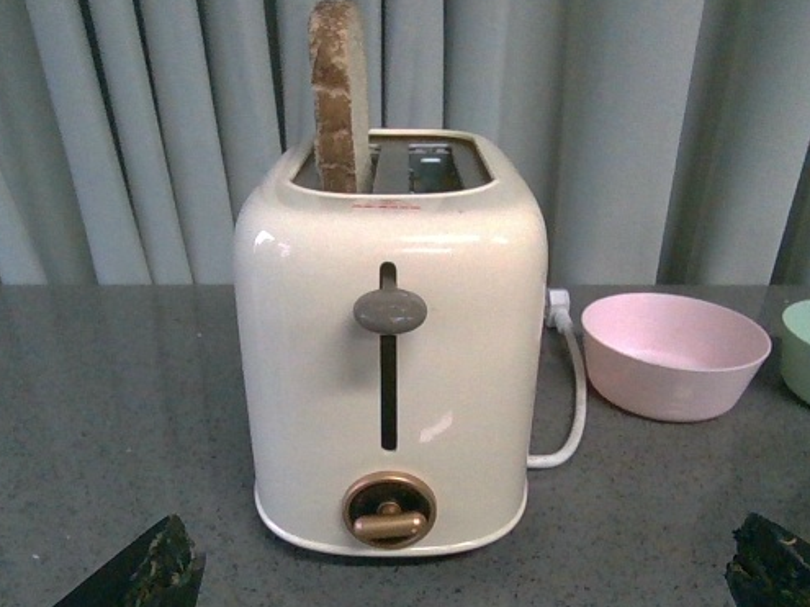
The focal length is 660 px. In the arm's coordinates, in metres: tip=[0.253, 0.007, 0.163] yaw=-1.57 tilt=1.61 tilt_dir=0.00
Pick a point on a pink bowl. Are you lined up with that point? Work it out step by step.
Pink bowl: pixel (640, 370)
Spot straight below the gripper: below the picture
Offset right in the picture ≈ 0.144 m
Offset up in the picture ≈ 0.272 m
Picture right, in the arm's axes = (cos(yaw), sin(yaw)) = (cos(-1.57), sin(-1.57)) = (0.001, -1.000)
Picture up, in the arm's axes = (-sin(yaw), cos(yaw)) = (1.000, 0.001)
Move = offset right · picture right + offset up · picture up = 0.144 · (0.001, -1.000) + 0.272 · (1.000, 0.001) = (0.272, -0.144) m
Target = tip + move = (0.253, 0.007) + (0.272, -0.144) = (0.525, -0.137) m
Distance to move = √(0.272² + (-0.144)²) = 0.308 m
Lined up (within 0.02 m)? 0.308 ≥ 0.02, so no
